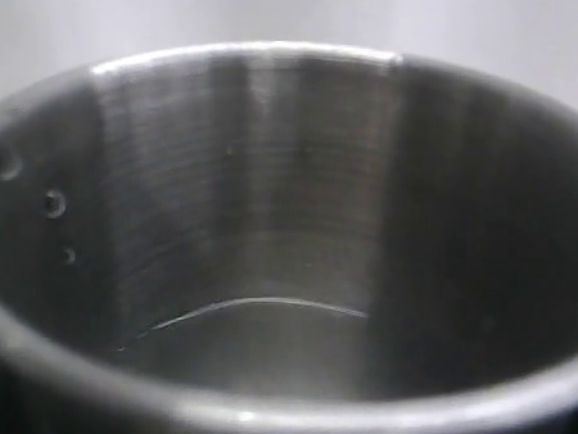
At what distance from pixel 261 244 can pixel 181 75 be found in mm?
42

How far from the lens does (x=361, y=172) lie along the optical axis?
128mm

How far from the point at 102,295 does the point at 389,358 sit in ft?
0.200

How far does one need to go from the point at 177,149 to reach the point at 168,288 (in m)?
0.030

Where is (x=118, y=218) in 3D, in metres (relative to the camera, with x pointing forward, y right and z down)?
(0.117, -0.031, 0.000)

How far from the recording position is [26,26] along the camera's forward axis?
0.655ft

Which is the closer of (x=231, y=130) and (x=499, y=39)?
(x=231, y=130)

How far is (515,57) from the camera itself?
26.1cm

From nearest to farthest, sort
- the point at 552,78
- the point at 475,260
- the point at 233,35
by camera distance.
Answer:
the point at 475,260 < the point at 233,35 < the point at 552,78

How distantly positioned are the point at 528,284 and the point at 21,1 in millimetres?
169

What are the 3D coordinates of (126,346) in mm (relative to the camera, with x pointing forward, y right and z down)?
(129, -32, 26)

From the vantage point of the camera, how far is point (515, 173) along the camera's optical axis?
0.110m

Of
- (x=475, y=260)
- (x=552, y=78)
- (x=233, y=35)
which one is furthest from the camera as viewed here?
(x=552, y=78)

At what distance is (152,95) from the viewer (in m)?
0.112

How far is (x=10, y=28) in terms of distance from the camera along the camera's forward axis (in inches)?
7.82

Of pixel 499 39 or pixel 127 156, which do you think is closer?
pixel 127 156

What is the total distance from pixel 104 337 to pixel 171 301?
0.052 feet

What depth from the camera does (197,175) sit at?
0.125 meters

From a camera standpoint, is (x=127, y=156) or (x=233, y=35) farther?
(x=233, y=35)

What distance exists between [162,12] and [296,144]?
10.8cm

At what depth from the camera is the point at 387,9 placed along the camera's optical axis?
0.233m

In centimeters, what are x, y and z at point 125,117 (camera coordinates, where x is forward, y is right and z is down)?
(11.0, -2.9, -1.7)

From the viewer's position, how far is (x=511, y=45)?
0.258 metres
